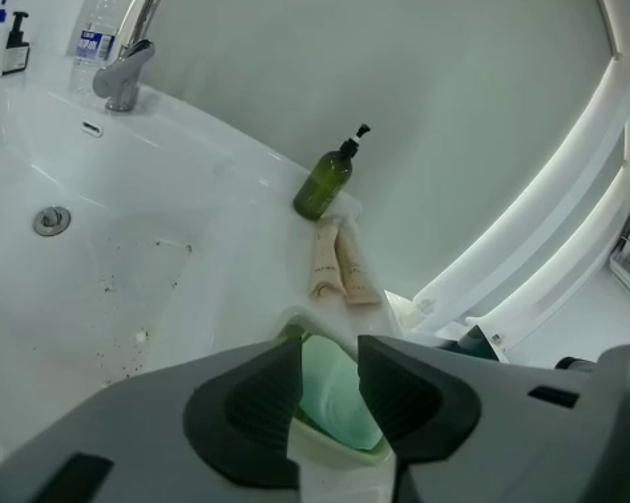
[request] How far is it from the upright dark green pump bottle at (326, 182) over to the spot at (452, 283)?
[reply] 0.927m
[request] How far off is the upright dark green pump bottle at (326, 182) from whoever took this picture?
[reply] 0.310m
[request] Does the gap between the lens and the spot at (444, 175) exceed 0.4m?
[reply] yep
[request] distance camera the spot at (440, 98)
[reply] 0.428m
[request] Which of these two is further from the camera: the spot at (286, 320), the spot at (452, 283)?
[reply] the spot at (452, 283)
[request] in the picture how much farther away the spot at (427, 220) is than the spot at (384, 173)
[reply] 0.129m
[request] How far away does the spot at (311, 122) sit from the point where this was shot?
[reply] 0.481m
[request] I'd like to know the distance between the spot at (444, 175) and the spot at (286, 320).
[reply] 0.714m
